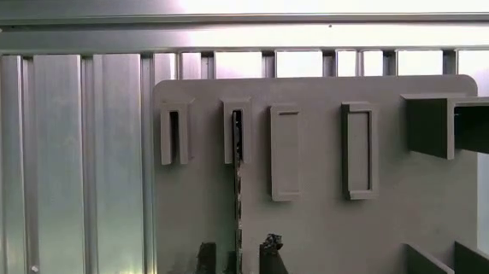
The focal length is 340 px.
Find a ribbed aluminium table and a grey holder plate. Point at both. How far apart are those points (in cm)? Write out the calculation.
Ribbed aluminium table: pixel (44, 176), depth ≈ 22.1 cm
Grey holder plate: pixel (318, 227), depth ≈ 21.6 cm
Difference across the image ≈ 18.1 cm
Depth difference = 22.1 - 21.6 = 0.5 cm
Straight-line distance = √(difference across the image² + depth difference²) = √(18.1² + 0.5²) = 18.1 cm
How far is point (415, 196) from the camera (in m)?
0.215
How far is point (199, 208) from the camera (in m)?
0.217
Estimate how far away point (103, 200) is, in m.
0.222
